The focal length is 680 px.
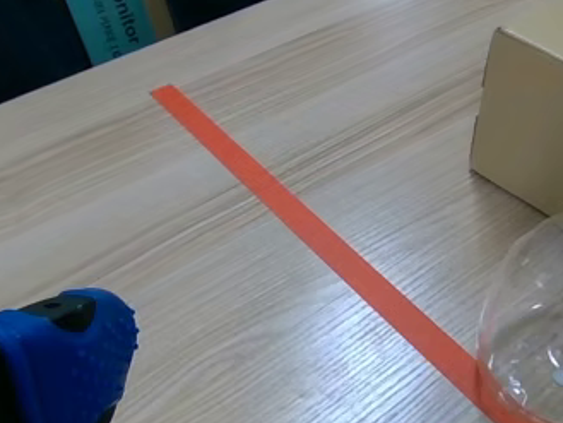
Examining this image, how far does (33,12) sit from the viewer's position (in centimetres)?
58.8

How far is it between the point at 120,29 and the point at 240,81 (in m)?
0.165

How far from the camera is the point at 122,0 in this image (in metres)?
0.632

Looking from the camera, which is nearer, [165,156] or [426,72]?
[165,156]

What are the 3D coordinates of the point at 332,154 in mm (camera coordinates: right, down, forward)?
(36, -38, 466)

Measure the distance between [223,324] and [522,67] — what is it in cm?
21.8

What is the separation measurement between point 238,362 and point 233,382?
0.013 meters

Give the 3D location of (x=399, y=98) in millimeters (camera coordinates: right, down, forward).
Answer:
(88, -83, 505)

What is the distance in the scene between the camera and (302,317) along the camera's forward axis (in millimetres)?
370

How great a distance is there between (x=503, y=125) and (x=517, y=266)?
0.445ft

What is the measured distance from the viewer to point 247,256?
0.406 meters

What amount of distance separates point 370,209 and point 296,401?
142mm

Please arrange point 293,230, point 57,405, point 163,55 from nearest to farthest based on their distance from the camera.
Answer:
point 57,405
point 293,230
point 163,55

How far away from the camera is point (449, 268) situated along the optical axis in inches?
15.16

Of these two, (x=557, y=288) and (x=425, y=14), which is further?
(x=425, y=14)

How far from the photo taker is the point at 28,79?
59.2 centimetres

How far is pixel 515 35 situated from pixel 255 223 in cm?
18.6

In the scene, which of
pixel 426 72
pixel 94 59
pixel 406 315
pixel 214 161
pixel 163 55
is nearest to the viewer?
pixel 406 315

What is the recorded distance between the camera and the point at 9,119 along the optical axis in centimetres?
52.4

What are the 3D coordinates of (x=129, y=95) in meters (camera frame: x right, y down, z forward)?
(-0.113, -0.086, 0.533)

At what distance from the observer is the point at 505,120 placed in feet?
1.308

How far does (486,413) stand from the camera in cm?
31.6

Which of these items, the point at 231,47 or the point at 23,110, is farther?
the point at 231,47
